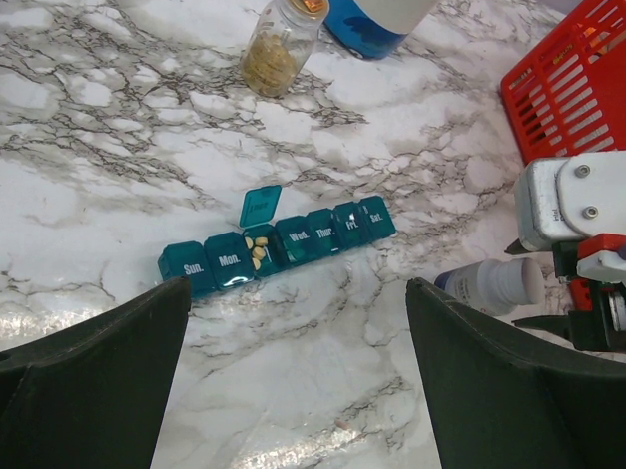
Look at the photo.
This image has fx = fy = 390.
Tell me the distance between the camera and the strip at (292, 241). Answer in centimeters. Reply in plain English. Maybe 30.4 cm.
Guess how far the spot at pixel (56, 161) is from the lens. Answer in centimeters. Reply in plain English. Depth: 27.2 cm.
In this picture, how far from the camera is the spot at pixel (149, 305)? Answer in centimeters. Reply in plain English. 11.3 cm.
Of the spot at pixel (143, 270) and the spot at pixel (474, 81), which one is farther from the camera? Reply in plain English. Looks like the spot at pixel (474, 81).
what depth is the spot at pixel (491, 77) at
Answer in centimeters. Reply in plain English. Somewhere near 55.9 cm.
